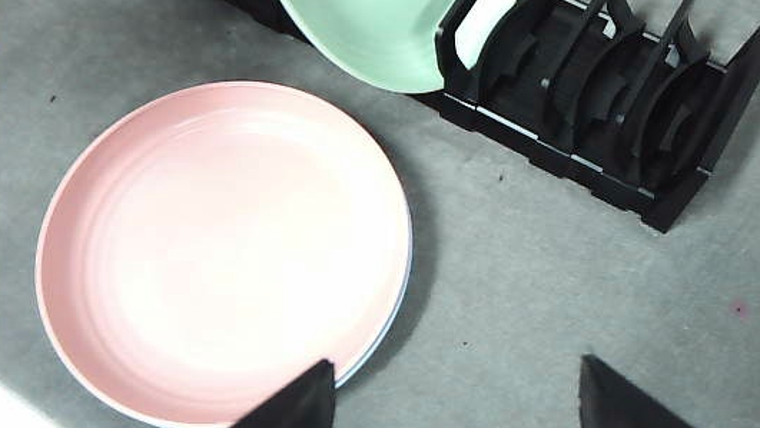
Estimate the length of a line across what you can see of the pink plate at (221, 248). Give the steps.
Actual span ≈ 20.2 cm
Edges: (43, 320), (402, 184)
Span in pixels = sqrt((402 - 43)^2 + (320 - 184)^2) = 384 px
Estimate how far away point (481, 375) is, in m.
0.361
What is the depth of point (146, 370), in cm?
34.8
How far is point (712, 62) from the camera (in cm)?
40.9
